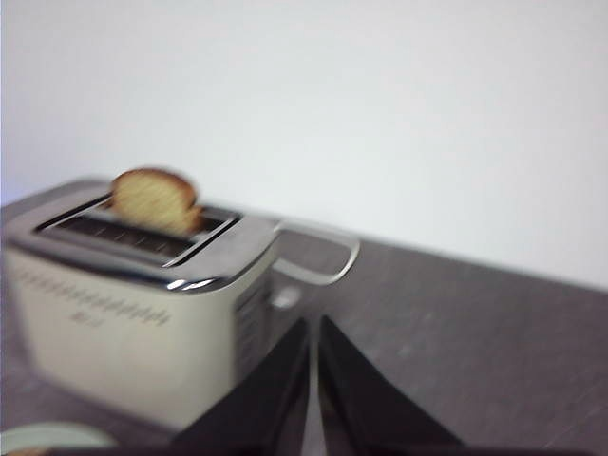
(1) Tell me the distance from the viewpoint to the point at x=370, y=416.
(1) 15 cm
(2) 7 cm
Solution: 2
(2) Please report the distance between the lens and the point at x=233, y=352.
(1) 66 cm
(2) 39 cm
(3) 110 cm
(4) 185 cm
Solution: 2
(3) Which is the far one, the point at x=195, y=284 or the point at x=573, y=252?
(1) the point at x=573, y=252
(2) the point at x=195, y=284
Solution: 1
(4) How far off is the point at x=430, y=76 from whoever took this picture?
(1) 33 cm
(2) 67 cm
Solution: 2
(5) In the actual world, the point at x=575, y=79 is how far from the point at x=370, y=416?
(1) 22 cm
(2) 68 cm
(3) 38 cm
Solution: 2
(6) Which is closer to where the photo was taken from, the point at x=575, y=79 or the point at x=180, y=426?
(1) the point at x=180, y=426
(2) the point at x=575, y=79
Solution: 1
